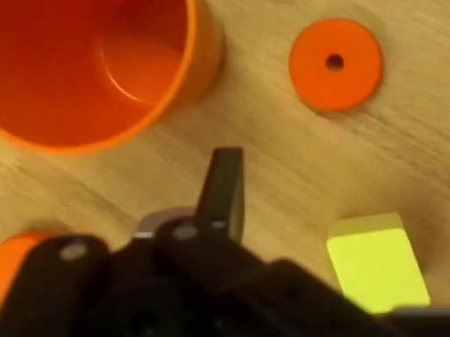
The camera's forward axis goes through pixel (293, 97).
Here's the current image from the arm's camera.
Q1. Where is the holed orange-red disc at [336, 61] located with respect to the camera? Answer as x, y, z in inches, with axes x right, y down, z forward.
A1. (0.7, -0.6, 9.8)

